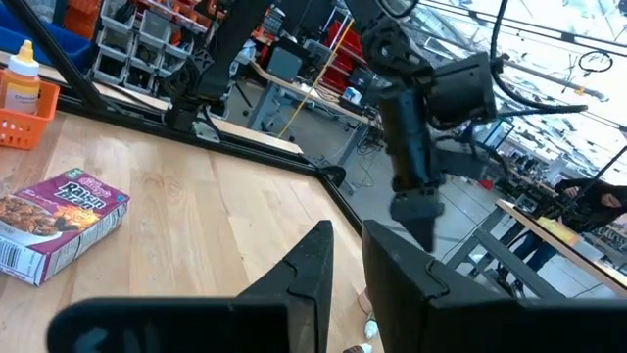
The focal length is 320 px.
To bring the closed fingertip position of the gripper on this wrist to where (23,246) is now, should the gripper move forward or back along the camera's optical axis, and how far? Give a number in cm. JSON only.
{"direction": "forward", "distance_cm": 15.1}

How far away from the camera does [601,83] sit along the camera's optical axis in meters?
3.87

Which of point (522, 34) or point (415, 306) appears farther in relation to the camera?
point (522, 34)

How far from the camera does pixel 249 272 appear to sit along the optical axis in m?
0.43

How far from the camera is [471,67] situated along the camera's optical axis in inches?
13.49

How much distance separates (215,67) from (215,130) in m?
0.17

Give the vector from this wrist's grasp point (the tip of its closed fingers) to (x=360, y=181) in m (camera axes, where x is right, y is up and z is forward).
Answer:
(0.495, -0.027, 3.493)

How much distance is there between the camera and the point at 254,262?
0.45 metres

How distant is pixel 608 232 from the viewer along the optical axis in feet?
8.12

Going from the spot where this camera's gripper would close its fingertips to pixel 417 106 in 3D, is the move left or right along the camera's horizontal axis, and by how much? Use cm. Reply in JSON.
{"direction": "right", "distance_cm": 11.0}

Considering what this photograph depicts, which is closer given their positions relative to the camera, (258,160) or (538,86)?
(258,160)

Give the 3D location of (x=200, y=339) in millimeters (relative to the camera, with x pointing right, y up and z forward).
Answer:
(-13, -18, 36)

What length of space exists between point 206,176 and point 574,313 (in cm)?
58.3

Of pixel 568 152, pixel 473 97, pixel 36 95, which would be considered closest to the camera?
pixel 473 97

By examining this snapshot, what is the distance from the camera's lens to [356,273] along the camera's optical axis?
557 mm

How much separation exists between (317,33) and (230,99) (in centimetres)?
174.0

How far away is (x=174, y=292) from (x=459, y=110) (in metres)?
0.37

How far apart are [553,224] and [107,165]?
2.67 metres

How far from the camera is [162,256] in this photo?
0.38 metres

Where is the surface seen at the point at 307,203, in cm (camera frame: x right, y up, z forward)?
(-1.8, -5.5, 68.5)

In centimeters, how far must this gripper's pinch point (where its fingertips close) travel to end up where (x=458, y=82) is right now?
30.2

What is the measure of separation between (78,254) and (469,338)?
0.37 meters

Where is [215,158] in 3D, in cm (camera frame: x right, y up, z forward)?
(-20.5, 4.0, 64.6)

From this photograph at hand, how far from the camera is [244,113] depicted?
3.43 metres

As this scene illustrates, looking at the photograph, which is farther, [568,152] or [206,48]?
[568,152]

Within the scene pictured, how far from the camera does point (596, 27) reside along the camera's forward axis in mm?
3686

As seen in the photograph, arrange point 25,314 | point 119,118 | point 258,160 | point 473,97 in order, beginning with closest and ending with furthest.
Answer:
point 25,314
point 473,97
point 119,118
point 258,160
